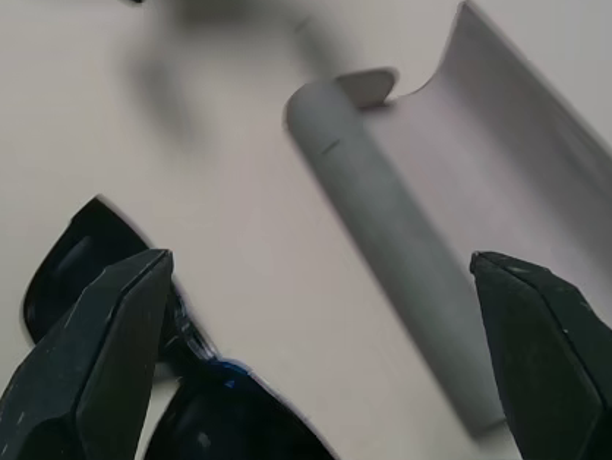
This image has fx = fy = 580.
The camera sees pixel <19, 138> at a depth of 238 mm.
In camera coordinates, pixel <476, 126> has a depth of 277 mm.
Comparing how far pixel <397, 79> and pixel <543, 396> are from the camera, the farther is pixel <397, 79>.
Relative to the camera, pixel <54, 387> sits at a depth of 78 mm.
